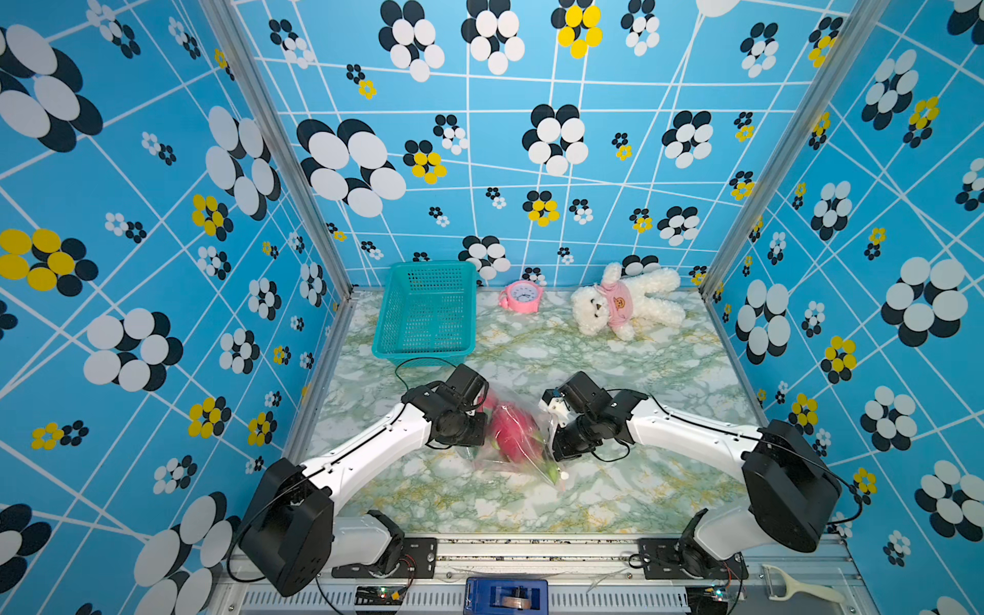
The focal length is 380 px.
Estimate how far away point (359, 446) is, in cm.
49.1
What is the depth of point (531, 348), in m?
1.086
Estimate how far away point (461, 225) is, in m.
1.098
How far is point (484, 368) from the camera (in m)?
1.044
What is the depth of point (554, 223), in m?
1.095
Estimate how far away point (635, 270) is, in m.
1.221
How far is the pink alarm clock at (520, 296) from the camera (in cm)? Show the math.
Actual span ≈ 13.8 cm
Edges: (498, 296), (542, 296)
Apparent span = 542 - 498 = 44 px
Depth = focal length × actual span / apparent span = 380 × 13.8 / 44 = 119.2 cm
